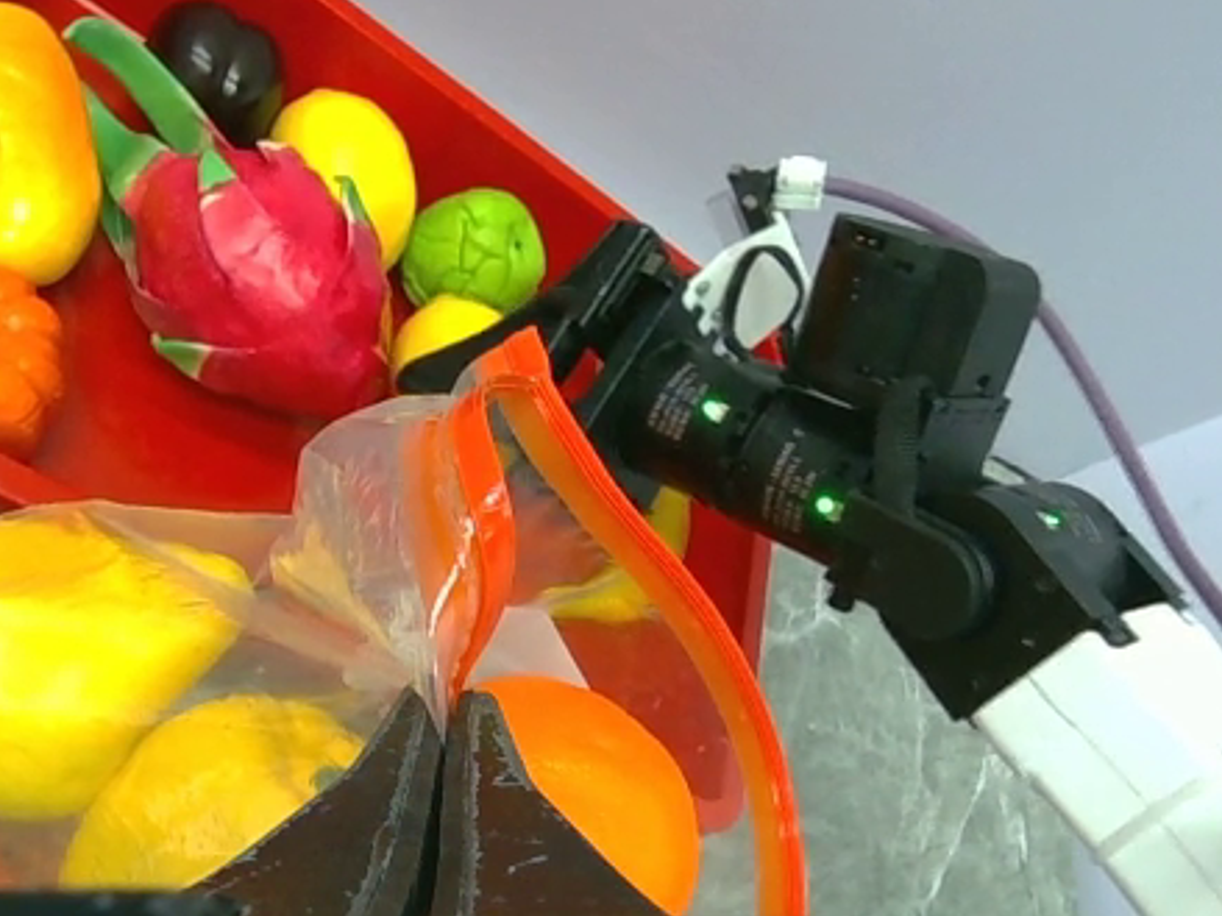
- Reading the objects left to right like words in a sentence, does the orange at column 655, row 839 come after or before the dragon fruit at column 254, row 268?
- After
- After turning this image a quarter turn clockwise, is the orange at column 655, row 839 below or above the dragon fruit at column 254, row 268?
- Below
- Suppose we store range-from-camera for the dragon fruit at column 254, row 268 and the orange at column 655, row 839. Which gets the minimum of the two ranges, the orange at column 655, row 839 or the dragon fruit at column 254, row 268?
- The orange
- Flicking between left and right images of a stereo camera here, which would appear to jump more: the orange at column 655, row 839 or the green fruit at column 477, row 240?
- The orange
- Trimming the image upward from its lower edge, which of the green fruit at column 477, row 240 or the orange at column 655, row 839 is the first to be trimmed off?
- The orange
